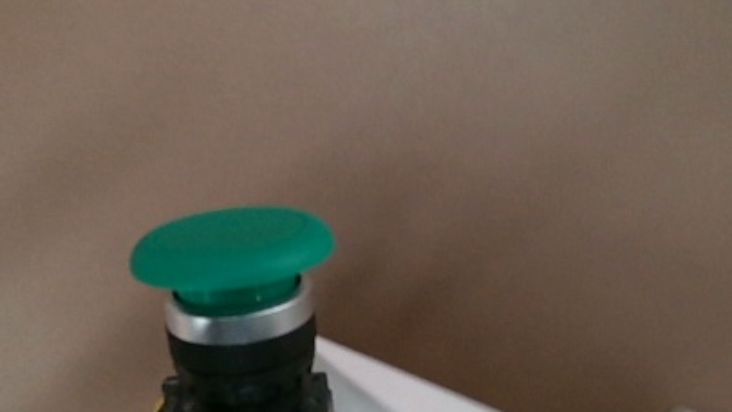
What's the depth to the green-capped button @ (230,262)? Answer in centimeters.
It's roughly 12.5 centimeters from the lens.
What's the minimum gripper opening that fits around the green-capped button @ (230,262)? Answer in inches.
Just about 1.4 inches.
